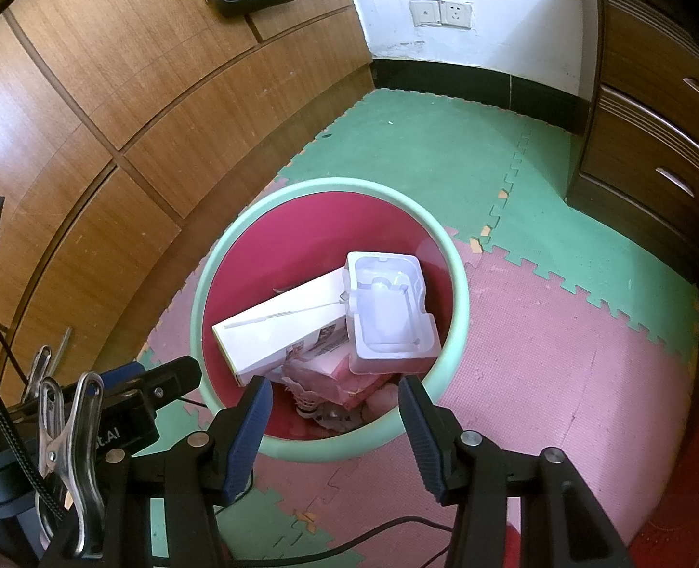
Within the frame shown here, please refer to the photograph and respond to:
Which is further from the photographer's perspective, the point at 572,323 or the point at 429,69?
the point at 429,69

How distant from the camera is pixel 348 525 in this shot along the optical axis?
0.33 meters

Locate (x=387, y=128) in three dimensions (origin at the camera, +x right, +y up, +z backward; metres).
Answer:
(0.109, 0.439, -0.754)

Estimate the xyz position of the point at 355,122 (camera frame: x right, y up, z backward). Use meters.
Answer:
(0.024, 0.496, -0.812)

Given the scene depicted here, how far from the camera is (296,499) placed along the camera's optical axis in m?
0.36

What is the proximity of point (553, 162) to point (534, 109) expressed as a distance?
0.24 metres

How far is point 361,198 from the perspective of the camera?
28.0 centimetres

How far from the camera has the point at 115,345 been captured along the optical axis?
52.8 centimetres

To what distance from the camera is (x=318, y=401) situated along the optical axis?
0.30 metres

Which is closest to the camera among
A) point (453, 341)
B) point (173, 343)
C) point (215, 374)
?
point (453, 341)

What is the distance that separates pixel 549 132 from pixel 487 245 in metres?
0.50

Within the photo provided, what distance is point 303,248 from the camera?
1.144 feet

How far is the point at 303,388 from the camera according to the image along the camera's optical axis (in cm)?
28.5

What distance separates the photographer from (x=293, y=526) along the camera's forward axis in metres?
0.34

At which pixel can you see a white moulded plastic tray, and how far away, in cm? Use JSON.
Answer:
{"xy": [387, 319], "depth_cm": 26.3}

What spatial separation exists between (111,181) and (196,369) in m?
0.49

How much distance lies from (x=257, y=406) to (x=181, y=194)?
59.1 cm
